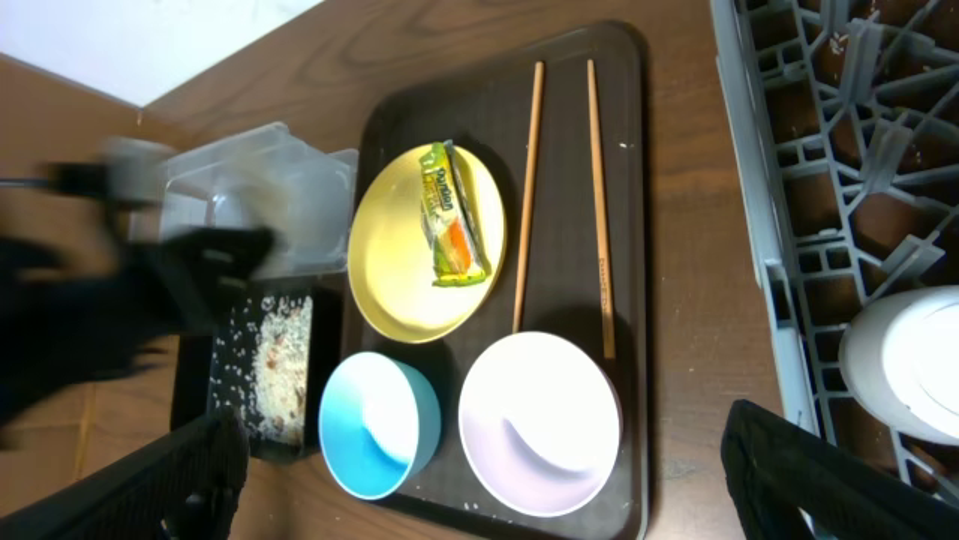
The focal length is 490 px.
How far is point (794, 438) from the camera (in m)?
0.08
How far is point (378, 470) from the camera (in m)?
0.44
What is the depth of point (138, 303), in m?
0.30
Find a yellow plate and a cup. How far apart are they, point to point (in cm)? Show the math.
Yellow plate: pixel (414, 312), depth ≈ 45.7 cm
Cup: pixel (381, 425), depth ≈ 45.6 cm
Gap in the image plane ≈ 11.0 cm
Depth gap = 45.7 - 45.6 = 0.1 cm
Total distance = √(gap in the image plane² + depth gap²) = √(11.0² + 0.1²) = 11.0 cm
